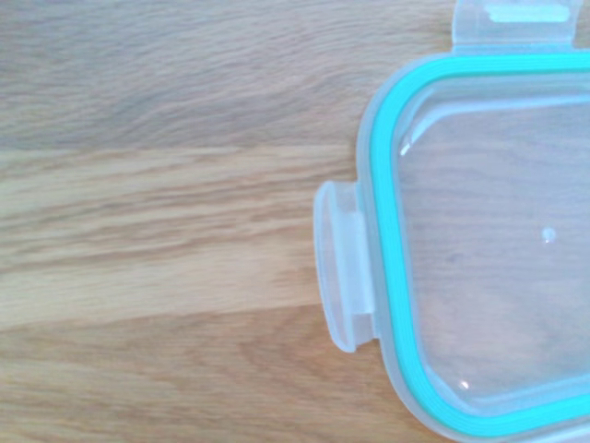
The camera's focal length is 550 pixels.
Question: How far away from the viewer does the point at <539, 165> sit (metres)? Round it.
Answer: 0.20

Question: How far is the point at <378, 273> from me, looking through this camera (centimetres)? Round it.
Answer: 17

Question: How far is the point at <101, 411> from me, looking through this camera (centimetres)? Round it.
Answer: 15

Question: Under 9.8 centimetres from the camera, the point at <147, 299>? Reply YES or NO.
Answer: NO

